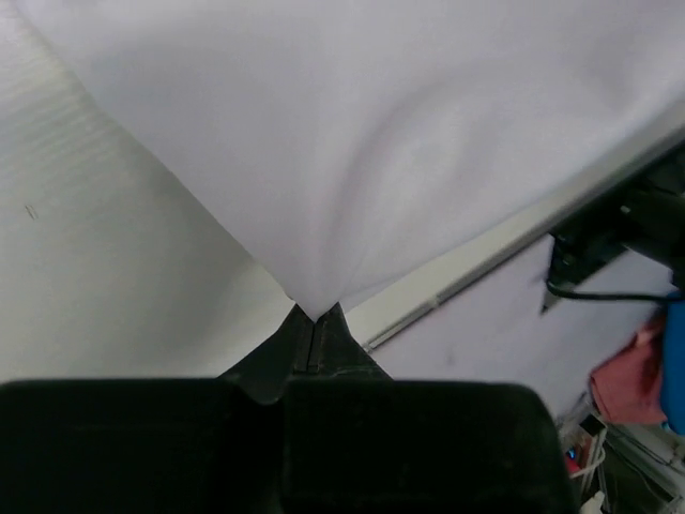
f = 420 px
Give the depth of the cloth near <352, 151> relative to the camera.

22.5 centimetres.

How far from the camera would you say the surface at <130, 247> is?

20.2 centimetres.

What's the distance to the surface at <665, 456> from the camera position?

188.7 centimetres.

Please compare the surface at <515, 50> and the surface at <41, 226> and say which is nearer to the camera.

The surface at <41, 226>.

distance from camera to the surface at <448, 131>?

23.7 centimetres.

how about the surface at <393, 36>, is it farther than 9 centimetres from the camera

Yes.

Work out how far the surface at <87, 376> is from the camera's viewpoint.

23.2 centimetres.

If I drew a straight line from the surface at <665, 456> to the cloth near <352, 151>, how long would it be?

242.3 centimetres.

